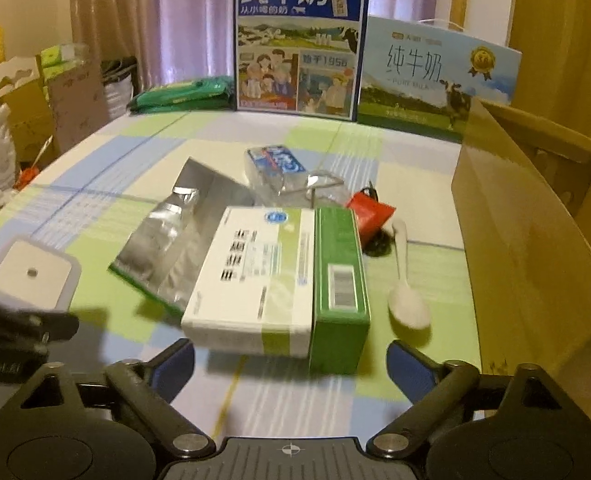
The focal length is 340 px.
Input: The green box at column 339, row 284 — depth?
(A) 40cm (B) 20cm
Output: (B)
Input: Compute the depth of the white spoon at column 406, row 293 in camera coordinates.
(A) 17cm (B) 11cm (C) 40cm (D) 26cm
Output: (D)
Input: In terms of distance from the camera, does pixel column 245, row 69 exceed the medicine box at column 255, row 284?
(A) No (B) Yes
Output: (B)
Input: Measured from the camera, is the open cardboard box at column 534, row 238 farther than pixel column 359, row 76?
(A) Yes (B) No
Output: (B)
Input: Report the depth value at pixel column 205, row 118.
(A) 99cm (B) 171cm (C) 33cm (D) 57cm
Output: (D)
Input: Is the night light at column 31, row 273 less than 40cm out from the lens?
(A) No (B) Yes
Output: (B)
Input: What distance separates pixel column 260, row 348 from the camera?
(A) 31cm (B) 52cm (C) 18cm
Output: (C)
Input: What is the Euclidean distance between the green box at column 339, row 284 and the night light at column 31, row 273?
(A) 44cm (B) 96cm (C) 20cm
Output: (C)
